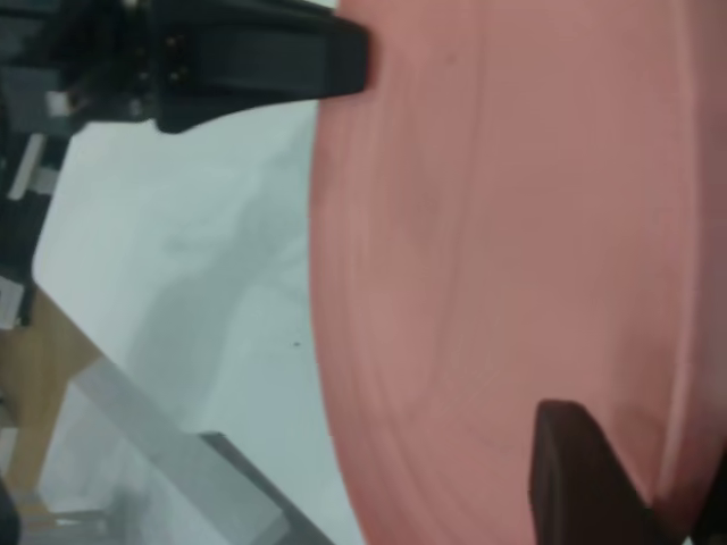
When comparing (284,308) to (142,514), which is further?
(142,514)

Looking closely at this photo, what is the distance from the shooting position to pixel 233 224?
0.533 m

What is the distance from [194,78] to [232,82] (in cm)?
1.4

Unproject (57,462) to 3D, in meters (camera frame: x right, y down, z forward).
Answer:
(-0.611, 0.376, 1.418)

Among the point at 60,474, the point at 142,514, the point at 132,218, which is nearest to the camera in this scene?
the point at 132,218

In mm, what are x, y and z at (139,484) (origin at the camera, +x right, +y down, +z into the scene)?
(-377, 357, 1203)

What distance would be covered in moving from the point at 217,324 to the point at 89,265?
0.236 m

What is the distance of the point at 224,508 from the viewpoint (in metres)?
1.047

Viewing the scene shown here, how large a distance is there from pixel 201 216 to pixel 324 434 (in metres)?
0.230

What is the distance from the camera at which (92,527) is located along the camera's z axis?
4.162ft

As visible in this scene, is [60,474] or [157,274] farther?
[60,474]

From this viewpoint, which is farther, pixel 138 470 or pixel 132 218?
pixel 138 470

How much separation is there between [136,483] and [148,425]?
0.099 meters

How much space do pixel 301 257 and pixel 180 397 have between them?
161 mm

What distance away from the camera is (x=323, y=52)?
265mm

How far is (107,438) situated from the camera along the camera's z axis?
1301 millimetres

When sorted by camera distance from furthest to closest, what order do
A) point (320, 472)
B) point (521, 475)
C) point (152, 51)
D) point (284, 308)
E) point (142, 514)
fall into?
point (142, 514), point (284, 308), point (320, 472), point (152, 51), point (521, 475)

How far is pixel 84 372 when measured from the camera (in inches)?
55.41

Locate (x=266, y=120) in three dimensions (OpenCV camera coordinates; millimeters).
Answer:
(-69, -120, 526)

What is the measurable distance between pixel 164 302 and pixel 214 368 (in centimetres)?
9.8

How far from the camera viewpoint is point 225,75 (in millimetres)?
270

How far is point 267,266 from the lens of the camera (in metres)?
0.495

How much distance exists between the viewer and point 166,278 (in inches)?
23.07
